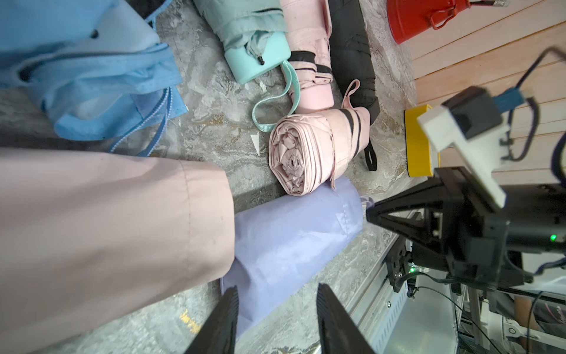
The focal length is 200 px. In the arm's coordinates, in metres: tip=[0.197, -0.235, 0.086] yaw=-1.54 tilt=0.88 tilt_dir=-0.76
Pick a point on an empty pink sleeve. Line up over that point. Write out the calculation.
Empty pink sleeve: at (107, 230)
Spot straight below the gripper: (236, 271)
Offset right in the picture ≈ -0.065 m
Offset up in the picture ≈ 0.030 m
Picture right, in the arm's axes = (cos(yaw), sin(yaw)) = (cos(-1.54), sin(-1.54)) = (0.031, -1.000)
Picture up, in the arm's axes = (-sin(yaw), cos(yaw)) = (1.000, 0.031)
Move = offset right · picture right + offset up · picture up = -0.065 · (0.031, -1.000) + 0.030 · (1.000, 0.031) = (0.028, 0.066) m
Target = tip + move = (0.197, -0.235) + (0.028, 0.066) = (0.225, -0.169) m
Length of the move = √(0.028² + 0.066²) = 0.072 m
Lined up to begin with (within 0.02 m)? 0.072 ≥ 0.02, so no
